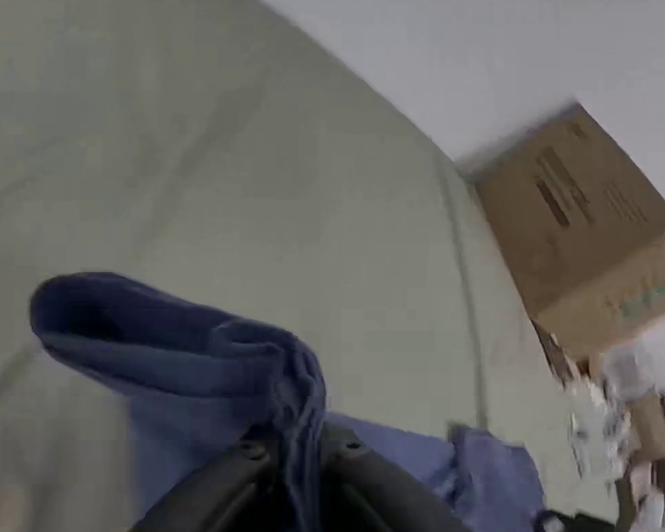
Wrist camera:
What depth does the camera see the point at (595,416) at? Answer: 0.847 m.
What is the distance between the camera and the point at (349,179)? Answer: 0.598 m.
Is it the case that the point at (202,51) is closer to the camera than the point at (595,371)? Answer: Yes.
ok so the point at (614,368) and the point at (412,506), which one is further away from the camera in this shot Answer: The point at (614,368).
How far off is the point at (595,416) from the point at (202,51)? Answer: 1.209 m.
